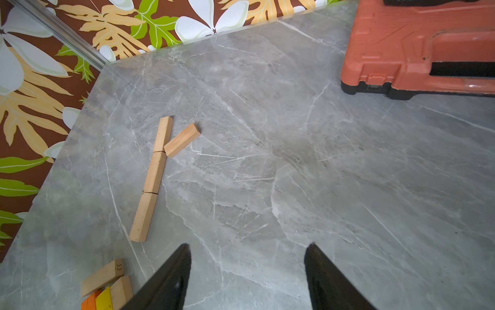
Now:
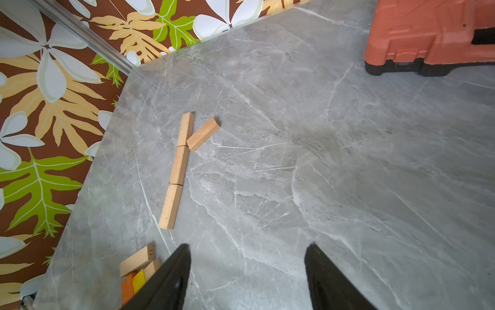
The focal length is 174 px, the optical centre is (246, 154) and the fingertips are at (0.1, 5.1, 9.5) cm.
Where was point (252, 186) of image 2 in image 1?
[232, 196]
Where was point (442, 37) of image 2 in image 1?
[406, 67]
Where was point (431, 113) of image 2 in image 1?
[397, 132]
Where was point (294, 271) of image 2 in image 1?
[271, 284]
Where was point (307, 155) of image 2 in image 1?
[286, 167]
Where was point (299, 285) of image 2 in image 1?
[275, 298]
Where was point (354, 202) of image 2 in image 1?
[329, 215]
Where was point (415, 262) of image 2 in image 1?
[382, 272]
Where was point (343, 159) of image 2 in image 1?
[320, 172]
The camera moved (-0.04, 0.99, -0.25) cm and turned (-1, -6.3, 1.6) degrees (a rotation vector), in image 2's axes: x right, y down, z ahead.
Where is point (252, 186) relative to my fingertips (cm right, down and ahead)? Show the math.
Match in image 1: (232, 196)
Lens distortion: small
Without the rotation = (232, 196) rotated by (1, 6.3, -1.6) degrees = (252, 193)
Parallax in y = 193 - 186 = 7 px, too small to triangulate
Depth by eye ~ 27.9 cm
Right of the camera ~ 1.1 cm
Down from the camera ~ 4.8 cm
Offset = (right, down, depth) - fingertips = (1.1, 4.8, 27.9) - (0.1, 5.1, 9.5) = (1.0, -0.3, 18.4) cm
Would closing now pinch that exact spot? no
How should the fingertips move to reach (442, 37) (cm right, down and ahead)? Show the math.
Match in image 1: (406, 67)
Lens distortion: small, but non-square pixels can throw off triangulation
Depth by eye ~ 17.6 cm
Right of the camera ~ 20.0 cm
Down from the camera ~ -11.0 cm
Offset = (right, down, depth) - fingertips = (20.0, -11.0, 17.6) - (0.1, 5.1, 9.5) = (19.9, -16.1, 8.1) cm
Would closing now pinch that exact spot? no
